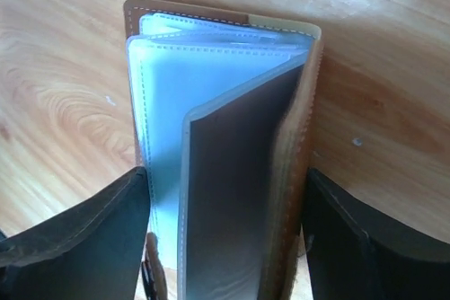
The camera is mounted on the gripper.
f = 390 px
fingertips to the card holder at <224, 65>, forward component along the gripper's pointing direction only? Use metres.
Close to 0.009 metres.
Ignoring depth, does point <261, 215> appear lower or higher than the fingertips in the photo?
In the photo, point <261, 215> appears lower than the fingertips.
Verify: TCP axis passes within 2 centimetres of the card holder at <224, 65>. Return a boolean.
False
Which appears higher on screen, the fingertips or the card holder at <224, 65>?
The card holder at <224, 65> is higher in the picture.
